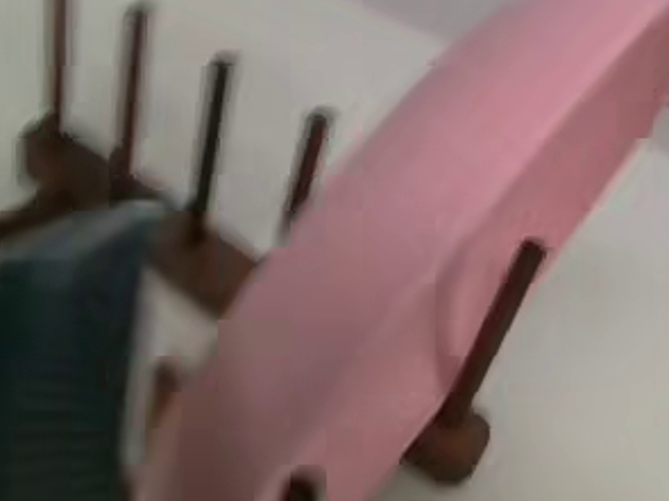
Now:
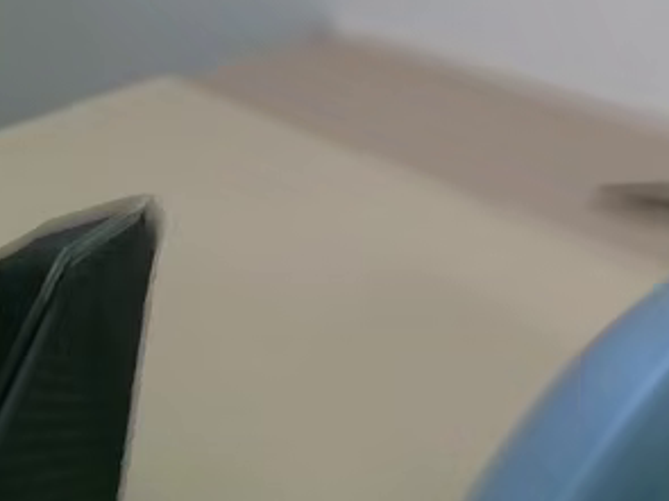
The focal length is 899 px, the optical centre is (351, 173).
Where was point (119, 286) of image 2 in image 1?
on the gripper
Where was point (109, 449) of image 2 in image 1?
on the gripper
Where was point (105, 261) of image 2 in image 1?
on the gripper
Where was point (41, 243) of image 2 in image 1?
on the gripper
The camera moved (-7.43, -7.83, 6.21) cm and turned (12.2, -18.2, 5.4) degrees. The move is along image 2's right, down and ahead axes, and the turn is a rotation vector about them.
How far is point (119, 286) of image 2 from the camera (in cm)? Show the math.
Match in image 1: it moves with the camera, so can't triangulate
Estimated depth ~ 8.5 cm
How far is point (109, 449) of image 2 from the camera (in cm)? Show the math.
Match in image 1: it moves with the camera, so can't triangulate
Estimated depth ~ 8.1 cm
